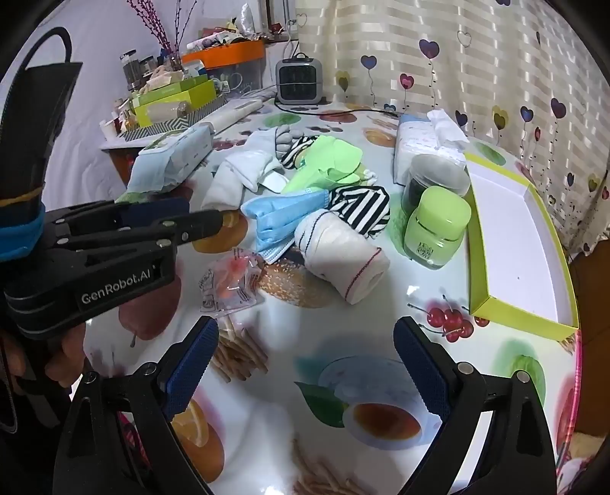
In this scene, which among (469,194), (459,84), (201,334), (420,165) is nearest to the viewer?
(201,334)

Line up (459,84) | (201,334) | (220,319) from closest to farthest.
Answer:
1. (201,334)
2. (220,319)
3. (459,84)

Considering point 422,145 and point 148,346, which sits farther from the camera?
point 422,145

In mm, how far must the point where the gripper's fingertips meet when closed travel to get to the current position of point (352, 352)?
59

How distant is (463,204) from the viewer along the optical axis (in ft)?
0.546

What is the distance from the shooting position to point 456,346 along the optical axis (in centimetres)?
15.3

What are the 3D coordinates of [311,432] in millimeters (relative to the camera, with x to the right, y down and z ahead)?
(5, 119, 125)

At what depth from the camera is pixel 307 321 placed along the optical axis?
0.584 feet

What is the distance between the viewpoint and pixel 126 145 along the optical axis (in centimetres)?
56.5

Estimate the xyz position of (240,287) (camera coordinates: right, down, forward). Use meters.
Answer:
(-0.048, 0.024, 0.172)

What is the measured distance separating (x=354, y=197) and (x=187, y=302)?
183 millimetres

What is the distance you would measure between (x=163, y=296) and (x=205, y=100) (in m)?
0.648

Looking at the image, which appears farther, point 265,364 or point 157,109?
point 157,109

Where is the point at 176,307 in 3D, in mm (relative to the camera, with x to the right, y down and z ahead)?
(-116, 48, 189)

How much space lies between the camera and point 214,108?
0.586 m

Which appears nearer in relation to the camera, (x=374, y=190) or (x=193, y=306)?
(x=193, y=306)

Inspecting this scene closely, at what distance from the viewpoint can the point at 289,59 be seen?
0.435m

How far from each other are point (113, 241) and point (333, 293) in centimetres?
16.2

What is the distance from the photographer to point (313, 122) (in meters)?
0.428

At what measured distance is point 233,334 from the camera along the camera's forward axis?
0.566 feet

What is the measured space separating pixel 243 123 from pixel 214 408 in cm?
52.4

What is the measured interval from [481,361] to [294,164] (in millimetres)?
313

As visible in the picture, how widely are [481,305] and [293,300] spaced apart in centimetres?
16.1

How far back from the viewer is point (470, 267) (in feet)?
0.646

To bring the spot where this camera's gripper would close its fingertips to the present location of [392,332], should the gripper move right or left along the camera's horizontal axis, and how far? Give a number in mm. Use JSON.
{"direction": "right", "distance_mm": 68}

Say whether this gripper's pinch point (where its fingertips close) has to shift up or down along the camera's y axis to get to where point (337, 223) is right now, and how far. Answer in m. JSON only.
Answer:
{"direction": "up", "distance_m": 0.061}

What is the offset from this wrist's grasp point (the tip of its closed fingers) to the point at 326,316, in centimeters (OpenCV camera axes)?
(1.7, 1.1, 5.1)
